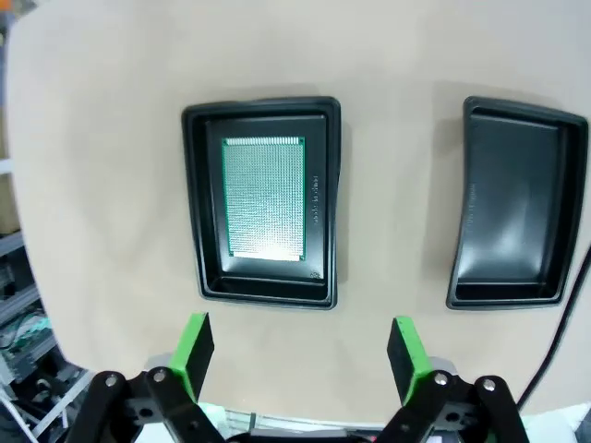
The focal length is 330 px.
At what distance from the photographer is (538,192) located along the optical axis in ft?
0.85

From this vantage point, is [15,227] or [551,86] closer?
[551,86]

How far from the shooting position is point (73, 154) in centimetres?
34.1

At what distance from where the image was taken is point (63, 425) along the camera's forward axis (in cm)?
167.9

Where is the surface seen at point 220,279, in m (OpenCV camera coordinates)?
(-0.079, 0.052, 0.345)

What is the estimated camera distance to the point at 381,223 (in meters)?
0.30

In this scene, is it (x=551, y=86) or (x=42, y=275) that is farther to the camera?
(x=42, y=275)

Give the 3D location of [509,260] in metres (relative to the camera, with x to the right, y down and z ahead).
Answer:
(0.219, 0.031, 0.286)

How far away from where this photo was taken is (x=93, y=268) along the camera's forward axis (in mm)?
388

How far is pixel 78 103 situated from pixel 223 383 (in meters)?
0.41

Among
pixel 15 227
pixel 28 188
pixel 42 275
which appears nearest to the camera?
pixel 28 188

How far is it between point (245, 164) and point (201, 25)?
0.15m

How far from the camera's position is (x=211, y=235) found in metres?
0.33

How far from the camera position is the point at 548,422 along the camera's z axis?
43.9 cm

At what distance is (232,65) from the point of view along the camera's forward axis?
280mm

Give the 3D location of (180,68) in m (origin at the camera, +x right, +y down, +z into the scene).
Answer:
(-0.114, -0.161, 0.289)

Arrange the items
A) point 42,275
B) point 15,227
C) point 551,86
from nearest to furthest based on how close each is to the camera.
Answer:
1. point 551,86
2. point 42,275
3. point 15,227

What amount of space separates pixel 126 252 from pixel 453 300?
36.6 centimetres

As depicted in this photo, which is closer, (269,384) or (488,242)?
(488,242)

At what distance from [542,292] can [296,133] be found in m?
0.30

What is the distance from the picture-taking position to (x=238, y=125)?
0.30 meters

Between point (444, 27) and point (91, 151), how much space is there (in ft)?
1.31

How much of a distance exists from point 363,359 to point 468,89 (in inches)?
11.89
